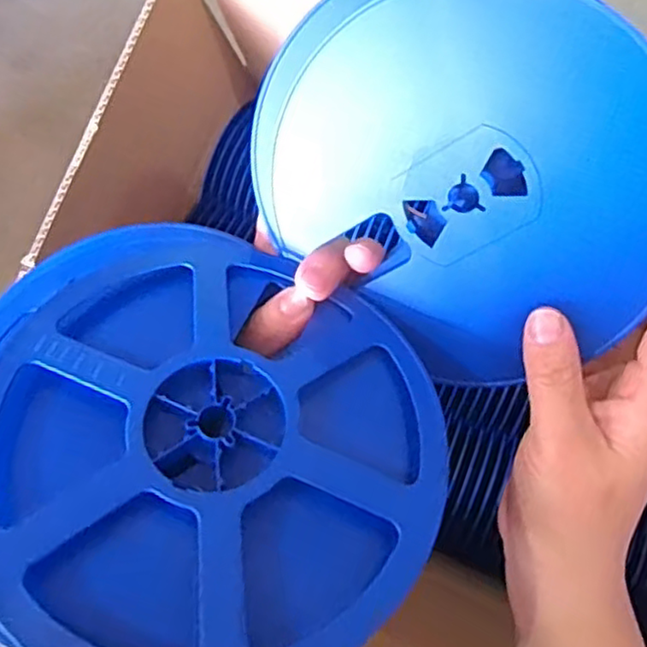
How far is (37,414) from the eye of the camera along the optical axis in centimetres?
26.3

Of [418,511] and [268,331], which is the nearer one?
[418,511]

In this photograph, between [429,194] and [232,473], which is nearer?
[232,473]

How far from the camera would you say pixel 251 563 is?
22.9 centimetres

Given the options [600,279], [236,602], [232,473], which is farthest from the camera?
[600,279]

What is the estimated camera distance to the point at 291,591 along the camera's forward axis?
0.227m

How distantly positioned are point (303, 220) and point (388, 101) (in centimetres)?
6.7

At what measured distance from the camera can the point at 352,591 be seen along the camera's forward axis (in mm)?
229

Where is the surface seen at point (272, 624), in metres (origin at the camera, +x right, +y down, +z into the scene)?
(-0.016, 0.094, 0.221)

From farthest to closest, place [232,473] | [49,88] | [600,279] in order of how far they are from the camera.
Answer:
[49,88] > [600,279] > [232,473]

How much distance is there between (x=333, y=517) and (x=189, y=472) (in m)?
0.058

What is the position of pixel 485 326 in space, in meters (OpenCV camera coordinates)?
(0.072, 0.001, 0.294)

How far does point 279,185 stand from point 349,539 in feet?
0.500

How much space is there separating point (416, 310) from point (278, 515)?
0.360 ft

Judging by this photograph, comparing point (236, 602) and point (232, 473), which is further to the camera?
point (232, 473)

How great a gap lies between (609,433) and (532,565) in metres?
0.063

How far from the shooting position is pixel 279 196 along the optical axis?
0.299 m

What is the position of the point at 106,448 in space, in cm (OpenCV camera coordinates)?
(-7.8, 4.4, 24.6)

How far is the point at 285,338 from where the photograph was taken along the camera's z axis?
0.958ft

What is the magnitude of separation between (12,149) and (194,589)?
1.045m

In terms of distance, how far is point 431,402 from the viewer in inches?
10.58

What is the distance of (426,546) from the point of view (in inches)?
9.36

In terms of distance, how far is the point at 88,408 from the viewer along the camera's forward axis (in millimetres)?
256
